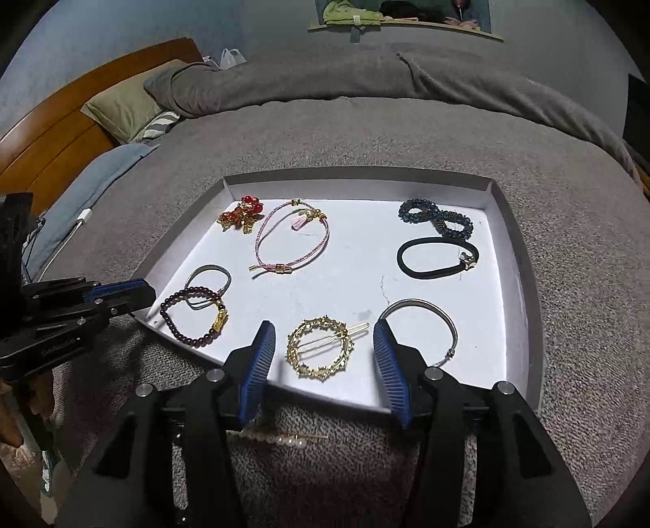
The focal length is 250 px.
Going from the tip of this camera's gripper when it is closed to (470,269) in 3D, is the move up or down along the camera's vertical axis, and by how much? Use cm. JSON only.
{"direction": "up", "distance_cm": 3.4}

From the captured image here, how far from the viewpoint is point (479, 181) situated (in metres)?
0.179

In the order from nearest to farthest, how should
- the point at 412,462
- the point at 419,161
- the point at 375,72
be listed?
the point at 412,462 → the point at 419,161 → the point at 375,72

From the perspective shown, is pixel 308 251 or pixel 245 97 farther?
pixel 245 97

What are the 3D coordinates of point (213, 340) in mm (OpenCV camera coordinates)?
(-79, 53, 162)

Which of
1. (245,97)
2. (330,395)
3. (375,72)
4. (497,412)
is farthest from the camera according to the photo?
(245,97)

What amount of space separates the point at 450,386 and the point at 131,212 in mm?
510

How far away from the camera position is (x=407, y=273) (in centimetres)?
16.8

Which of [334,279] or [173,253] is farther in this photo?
[173,253]

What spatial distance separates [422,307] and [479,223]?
103 mm

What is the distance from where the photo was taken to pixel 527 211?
0.620 ft

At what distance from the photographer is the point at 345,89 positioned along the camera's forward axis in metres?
0.545

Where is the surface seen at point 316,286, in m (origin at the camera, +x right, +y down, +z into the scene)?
(-0.004, 0.015, 0.178)

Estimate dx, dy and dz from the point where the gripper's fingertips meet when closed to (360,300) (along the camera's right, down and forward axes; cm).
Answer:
(2.4, -1.4, 3.4)

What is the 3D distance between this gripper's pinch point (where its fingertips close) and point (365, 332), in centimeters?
3.1

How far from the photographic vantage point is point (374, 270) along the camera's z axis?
0.582 feet

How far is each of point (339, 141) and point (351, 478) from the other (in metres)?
0.393

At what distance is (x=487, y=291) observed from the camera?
14.4cm

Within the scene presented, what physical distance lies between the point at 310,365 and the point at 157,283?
0.552ft

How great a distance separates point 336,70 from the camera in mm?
539

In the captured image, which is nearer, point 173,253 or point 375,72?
point 173,253

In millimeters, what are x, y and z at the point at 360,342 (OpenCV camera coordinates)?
(23, 46, 143)

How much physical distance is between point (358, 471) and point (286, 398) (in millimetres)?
57

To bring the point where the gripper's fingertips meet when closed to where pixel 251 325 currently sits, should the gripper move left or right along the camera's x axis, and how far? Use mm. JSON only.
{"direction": "left", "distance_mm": 50}

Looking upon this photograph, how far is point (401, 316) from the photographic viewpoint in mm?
148

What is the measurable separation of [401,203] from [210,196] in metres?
0.206

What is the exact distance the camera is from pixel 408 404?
0.216 ft
